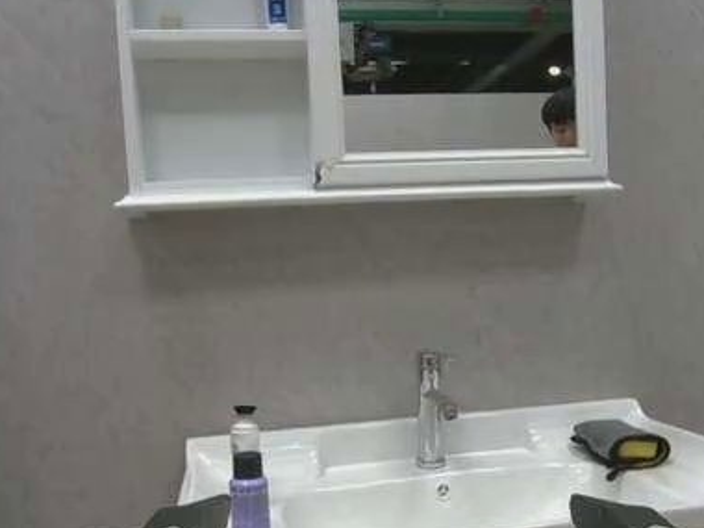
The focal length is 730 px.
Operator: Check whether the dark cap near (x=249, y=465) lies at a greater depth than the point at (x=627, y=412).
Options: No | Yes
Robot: No
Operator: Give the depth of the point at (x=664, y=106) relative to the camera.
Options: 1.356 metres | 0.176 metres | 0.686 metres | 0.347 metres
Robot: 1.356 metres
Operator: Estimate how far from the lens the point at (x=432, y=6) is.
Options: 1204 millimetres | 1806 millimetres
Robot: 1204 millimetres
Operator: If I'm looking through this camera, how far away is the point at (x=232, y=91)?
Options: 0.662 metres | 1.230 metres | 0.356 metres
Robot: 1.230 metres
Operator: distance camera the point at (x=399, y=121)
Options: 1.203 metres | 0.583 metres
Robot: 1.203 metres
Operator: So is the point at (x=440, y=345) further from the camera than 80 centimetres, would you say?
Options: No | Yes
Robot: Yes
